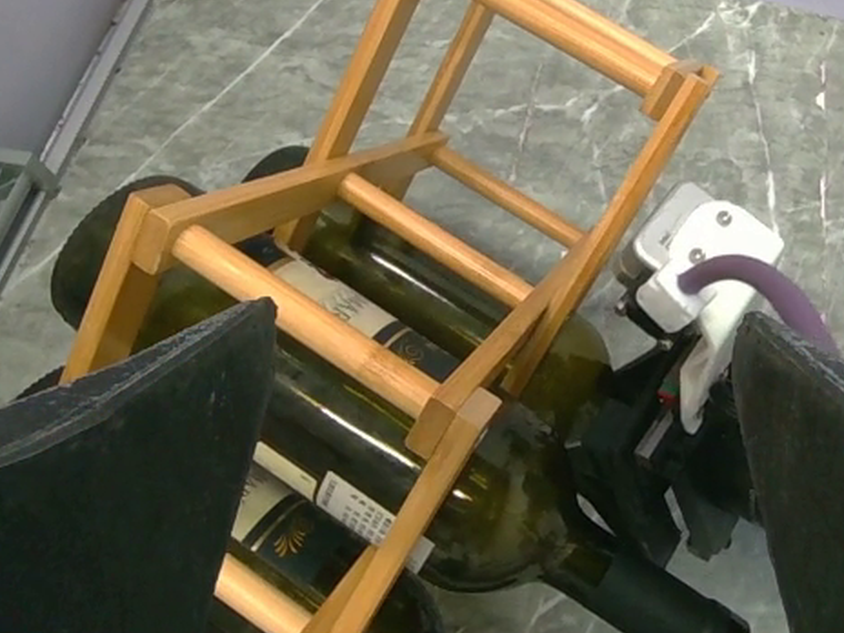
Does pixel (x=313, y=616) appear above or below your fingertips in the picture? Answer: Below.
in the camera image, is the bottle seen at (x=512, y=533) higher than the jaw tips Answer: No.
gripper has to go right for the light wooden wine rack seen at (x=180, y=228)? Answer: No.
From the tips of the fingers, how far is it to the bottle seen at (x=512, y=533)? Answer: 16.4 centimetres.
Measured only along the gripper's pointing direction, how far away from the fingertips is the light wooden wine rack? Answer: 7.0 centimetres.
